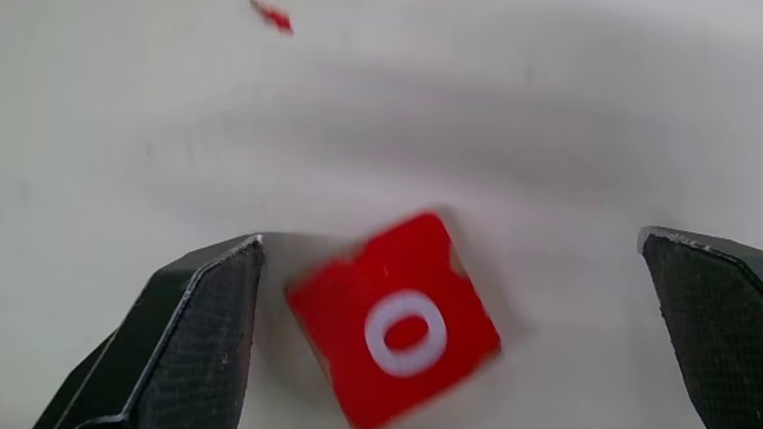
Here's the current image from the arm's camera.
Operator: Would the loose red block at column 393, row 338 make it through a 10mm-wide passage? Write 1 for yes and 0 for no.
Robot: 0
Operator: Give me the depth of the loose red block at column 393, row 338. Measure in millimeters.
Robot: 96mm
